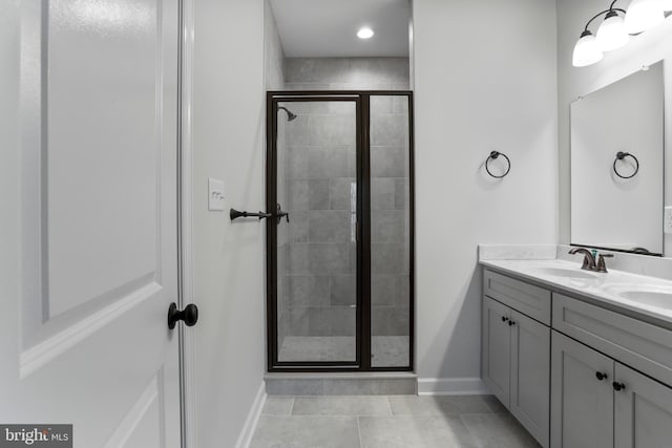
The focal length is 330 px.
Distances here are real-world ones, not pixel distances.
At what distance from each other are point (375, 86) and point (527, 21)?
1.38m

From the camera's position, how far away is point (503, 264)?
2.06 metres

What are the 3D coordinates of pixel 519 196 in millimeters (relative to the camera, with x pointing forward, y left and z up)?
(2285, -1267, 189)

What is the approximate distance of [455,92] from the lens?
2.28 m

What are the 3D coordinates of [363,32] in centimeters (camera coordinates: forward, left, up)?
(283, -24, 165)

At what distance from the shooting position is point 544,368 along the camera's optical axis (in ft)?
5.22

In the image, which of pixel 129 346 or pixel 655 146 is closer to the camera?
pixel 129 346

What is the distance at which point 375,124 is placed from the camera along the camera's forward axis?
7.63 ft

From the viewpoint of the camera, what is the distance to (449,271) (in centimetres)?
227

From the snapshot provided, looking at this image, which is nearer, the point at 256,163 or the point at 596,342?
the point at 596,342

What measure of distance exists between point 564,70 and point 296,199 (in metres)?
2.03

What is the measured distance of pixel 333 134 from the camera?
7.65 feet

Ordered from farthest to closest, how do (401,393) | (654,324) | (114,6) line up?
(401,393), (654,324), (114,6)

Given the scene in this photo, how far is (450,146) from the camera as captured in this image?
7.45ft

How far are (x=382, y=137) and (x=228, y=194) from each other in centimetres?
129

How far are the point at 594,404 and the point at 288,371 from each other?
1.69 m

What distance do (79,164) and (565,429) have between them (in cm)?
195

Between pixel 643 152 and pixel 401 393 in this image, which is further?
pixel 401 393

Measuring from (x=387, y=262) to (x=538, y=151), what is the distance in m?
1.29

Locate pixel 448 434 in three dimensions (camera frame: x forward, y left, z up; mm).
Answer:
(1812, -619, -1157)

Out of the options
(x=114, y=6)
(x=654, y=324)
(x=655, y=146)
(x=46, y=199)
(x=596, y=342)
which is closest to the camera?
(x=46, y=199)

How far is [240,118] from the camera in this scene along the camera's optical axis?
1.67 meters

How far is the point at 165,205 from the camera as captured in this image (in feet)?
2.55
